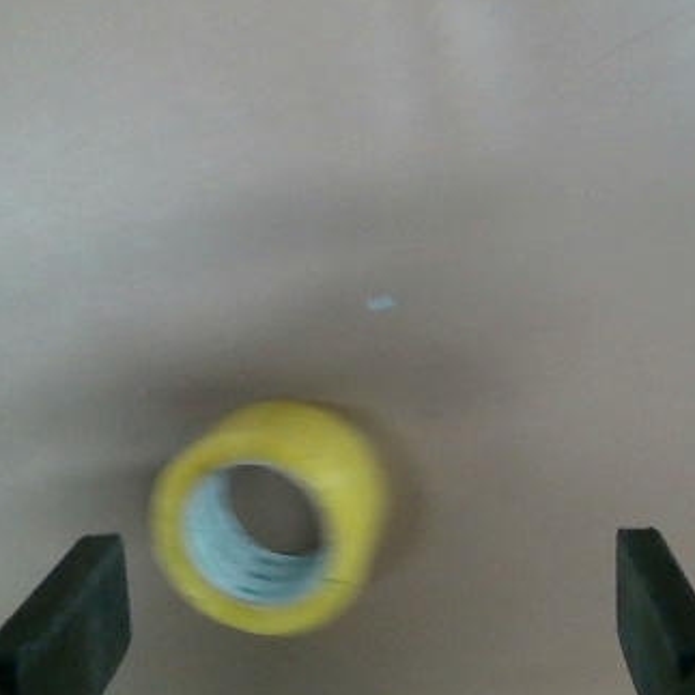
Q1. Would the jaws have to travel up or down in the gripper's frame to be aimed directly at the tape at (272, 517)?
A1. down

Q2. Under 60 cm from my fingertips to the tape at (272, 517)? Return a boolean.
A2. true

